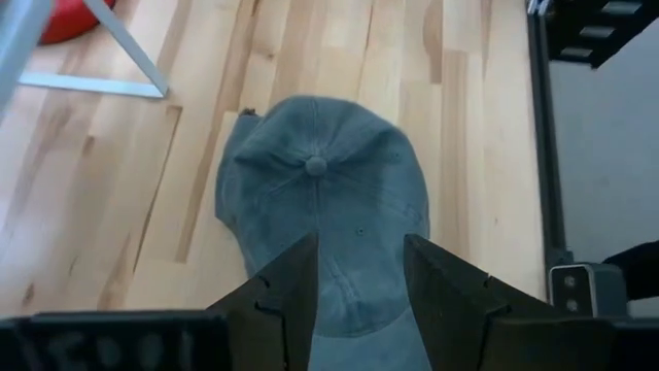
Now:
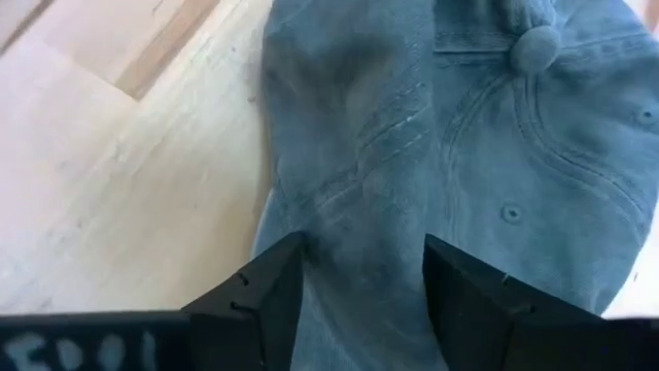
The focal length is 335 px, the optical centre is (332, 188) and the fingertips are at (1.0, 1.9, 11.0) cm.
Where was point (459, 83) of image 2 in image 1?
[299, 191]
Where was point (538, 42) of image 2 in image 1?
[311, 165]
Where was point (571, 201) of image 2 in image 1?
[377, 213]
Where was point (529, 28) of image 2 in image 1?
[306, 161]
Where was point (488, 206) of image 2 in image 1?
[346, 233]
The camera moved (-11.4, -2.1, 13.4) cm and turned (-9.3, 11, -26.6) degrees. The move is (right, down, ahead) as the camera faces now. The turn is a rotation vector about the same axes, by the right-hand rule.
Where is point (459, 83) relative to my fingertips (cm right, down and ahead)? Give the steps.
In image 1: (299, 191)
Lens distortion: small
Without the rotation = (299, 191) rotated by (9.3, -11, 26.6) degrees = (248, 106)
Parallax in x = 248 - 459 = -211 px
Pixels from centre = 248 - 332 = -84 px
Depth = (focal length × move right - pixels from centre × move ahead) / parallax = (335 × (-11.4) - (-84) × 13.4) / (-211) = (-3819 - (-1125.6)) / (-211) = -2693.4 / (-211) = 12.8 cm
Right of the camera = (x - centre x) × depth / focal length = (459 - 332) × 12.8 / 335 = 4.9 cm
Down from the camera = (y - centre y) × depth / focal length = (83 - 188) × 12.8 / 335 = -4.0 cm
From the fingertips = (right, down, depth) - fingertips = (4.9, -4.0, 12.8) - (1.0, 1.9, 11.0) = (3.9, -5.9, 1.8) cm
Between the fingers? no
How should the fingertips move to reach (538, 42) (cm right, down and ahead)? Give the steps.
In image 1: (311, 165)
Lens distortion: small
Without the rotation = (311, 165) rotated by (9.3, -11, 26.6) degrees = (272, 87)
Parallax in x = 272 - 538 = -266 px
Pixels from centre = 272 - 332 = -60 px
Depth = (focal length × move right - pixels from centre × move ahead) / parallax = (335 × (-11.4) - (-60) × 13.4) / (-266) = (-3819 - (-804)) / (-266) = -3015 / (-266) = 11.3 cm
Right of the camera = (x - centre x) × depth / focal length = (538 - 332) × 11.3 / 335 = 6.9 cm
Down from the camera = (y - centre y) × depth / focal length = (42 - 188) × 11.3 / 335 = -4.9 cm
From the fingertips = (right, down, depth) - fingertips = (6.9, -4.9, 11.3) - (1.0, 1.9, 11.0) = (5.9, -6.8, 0.3) cm
Between the fingers? no
